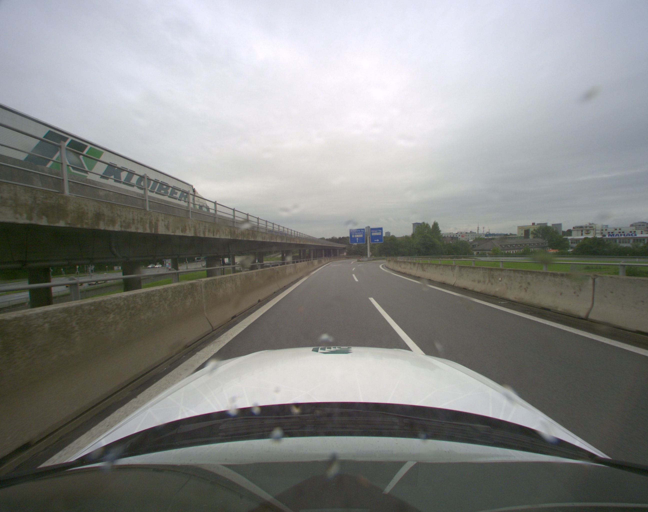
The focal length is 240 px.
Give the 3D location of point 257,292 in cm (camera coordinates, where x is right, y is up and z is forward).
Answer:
(-233, -124, 794)

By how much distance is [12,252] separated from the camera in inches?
274

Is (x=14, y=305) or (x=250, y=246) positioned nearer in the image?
(x=250, y=246)

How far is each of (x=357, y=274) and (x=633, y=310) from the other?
16160 millimetres

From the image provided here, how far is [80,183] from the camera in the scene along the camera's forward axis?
18.8 feet

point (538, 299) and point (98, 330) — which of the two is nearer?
point (98, 330)

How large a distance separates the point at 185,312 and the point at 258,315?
237 centimetres

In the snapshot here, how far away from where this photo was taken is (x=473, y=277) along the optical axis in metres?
10.1

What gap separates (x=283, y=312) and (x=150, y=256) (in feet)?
24.8

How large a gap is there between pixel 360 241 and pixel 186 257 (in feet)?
201

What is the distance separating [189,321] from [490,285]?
970 cm

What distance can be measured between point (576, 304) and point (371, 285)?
25.9 feet

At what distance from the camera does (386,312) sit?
6.58 meters

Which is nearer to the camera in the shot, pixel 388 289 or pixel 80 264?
pixel 80 264

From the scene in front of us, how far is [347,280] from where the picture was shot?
15.4 meters

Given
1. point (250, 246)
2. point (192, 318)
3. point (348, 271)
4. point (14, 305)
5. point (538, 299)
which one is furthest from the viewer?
point (14, 305)

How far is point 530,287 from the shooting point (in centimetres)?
716

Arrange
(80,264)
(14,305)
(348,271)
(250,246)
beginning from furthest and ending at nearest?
(14,305) → (250,246) → (348,271) → (80,264)

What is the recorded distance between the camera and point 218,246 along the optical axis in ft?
62.9

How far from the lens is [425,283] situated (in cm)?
1337

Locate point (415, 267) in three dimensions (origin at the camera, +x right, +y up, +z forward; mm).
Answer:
(6374, -964, 17719)

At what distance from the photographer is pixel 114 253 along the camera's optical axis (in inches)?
404

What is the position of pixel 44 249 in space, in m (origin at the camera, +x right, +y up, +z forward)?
(-9.02, 0.17, 7.70)
